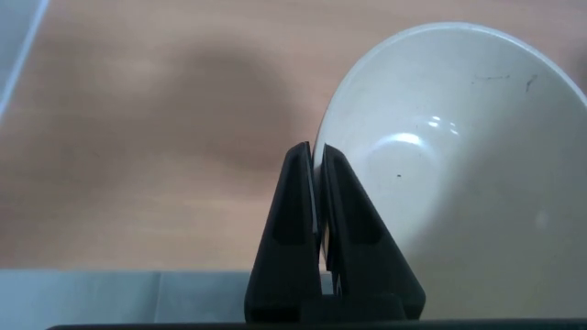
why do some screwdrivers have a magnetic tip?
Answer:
It holds a steel screw on the tip so it doesn't drop while you line it up.
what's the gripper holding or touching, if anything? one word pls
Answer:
Bowl
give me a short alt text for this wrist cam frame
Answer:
Black gripper at a pale bowl's rim
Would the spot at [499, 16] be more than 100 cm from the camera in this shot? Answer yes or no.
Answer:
no
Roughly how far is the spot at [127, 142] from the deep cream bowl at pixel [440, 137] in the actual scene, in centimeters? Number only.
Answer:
28.9
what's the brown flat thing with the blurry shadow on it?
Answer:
It looks like a wooden tabletop or board.
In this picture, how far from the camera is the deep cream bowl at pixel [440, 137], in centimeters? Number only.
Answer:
17.9
